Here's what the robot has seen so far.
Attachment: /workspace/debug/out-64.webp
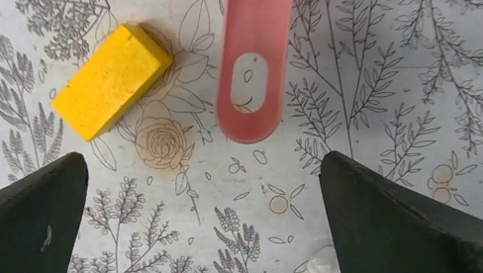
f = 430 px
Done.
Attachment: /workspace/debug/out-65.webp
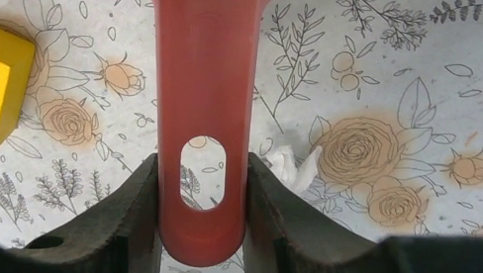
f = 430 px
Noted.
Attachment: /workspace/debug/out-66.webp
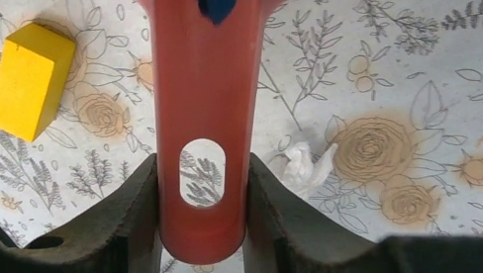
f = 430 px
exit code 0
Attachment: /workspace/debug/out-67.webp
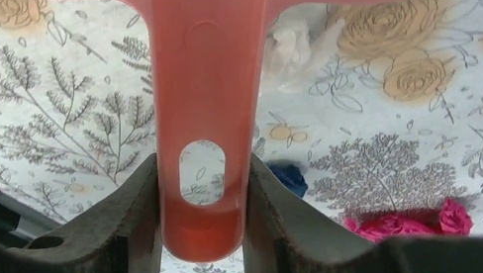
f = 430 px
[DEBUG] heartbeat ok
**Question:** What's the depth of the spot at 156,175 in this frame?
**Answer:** around 0.12 m

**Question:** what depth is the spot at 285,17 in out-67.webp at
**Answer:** around 0.16 m

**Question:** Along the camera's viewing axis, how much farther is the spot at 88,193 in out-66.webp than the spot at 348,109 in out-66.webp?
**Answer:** around 0.04 m

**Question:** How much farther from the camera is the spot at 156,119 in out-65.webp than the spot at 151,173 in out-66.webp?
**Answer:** 0.09 m

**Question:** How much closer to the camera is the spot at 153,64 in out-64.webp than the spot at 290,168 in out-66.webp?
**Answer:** 0.05 m

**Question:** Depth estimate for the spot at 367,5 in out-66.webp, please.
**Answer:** around 0.19 m

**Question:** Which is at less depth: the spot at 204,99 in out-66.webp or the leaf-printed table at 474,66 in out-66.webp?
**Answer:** the spot at 204,99 in out-66.webp

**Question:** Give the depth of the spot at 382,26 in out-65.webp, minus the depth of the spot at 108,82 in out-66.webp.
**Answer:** -0.03 m

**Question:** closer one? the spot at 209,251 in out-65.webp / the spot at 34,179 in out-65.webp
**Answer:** the spot at 209,251 in out-65.webp

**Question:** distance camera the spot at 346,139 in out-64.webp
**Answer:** around 0.21 m

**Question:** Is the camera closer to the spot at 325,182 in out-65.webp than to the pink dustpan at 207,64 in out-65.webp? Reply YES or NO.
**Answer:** NO

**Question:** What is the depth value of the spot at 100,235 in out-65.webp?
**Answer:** around 0.08 m

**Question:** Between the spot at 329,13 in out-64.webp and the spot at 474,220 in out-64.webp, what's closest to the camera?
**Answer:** the spot at 474,220 in out-64.webp

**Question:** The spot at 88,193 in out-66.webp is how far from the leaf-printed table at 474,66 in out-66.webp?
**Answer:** around 0.22 m

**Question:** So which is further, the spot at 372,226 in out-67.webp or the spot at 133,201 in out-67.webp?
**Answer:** the spot at 372,226 in out-67.webp

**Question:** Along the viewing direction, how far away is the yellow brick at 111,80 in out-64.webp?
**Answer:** around 0.18 m

